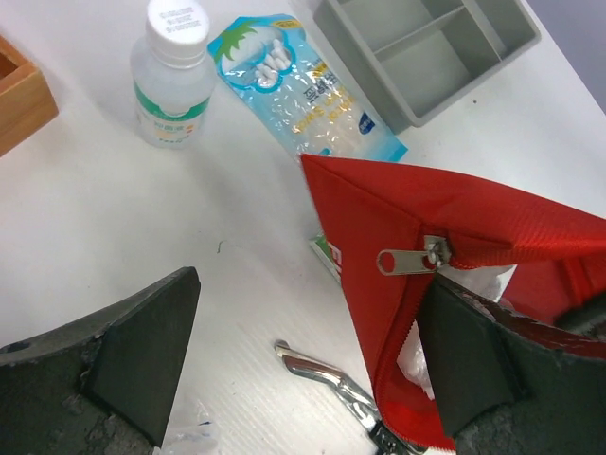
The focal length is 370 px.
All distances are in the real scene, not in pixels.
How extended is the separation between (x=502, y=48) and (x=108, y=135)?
42.4 cm

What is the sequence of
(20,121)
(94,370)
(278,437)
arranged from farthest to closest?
1. (278,437)
2. (20,121)
3. (94,370)

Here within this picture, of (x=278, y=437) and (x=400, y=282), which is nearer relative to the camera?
(x=400, y=282)

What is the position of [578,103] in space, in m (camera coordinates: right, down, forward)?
(0.342, -0.156, 0.463)

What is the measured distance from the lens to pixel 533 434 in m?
0.071

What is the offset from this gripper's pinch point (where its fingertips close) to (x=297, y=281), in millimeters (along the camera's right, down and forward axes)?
(-6, 21, 123)

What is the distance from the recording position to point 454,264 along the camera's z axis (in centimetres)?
11.3

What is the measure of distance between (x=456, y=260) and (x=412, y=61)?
312mm

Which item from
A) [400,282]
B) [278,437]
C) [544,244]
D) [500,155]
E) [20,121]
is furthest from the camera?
[500,155]

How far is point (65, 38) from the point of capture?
0.805 ft

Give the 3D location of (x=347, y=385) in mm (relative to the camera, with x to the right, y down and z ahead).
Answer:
(28, 115, 268)

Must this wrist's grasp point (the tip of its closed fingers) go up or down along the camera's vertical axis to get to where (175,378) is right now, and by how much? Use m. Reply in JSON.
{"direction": "down", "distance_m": 0.031}

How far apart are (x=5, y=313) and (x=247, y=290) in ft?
0.451

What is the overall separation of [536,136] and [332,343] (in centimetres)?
33.9

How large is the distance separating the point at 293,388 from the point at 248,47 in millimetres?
251

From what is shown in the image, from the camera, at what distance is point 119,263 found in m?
0.230

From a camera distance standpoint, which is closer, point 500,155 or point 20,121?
point 20,121

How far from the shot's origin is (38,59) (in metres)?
0.237

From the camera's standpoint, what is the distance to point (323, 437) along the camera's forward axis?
25.6 centimetres

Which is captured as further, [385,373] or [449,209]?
[385,373]

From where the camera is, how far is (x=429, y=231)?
113 mm

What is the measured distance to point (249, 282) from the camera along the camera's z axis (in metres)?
0.259

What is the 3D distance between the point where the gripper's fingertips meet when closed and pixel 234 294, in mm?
118

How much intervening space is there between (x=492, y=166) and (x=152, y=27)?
1.106 feet

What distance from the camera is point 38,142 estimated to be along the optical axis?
0.744ft

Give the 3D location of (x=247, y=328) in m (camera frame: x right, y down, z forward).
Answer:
(-0.042, 0.069, 0.252)

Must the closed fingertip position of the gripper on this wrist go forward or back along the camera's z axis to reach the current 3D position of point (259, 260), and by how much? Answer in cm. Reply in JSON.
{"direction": "forward", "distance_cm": 11.6}
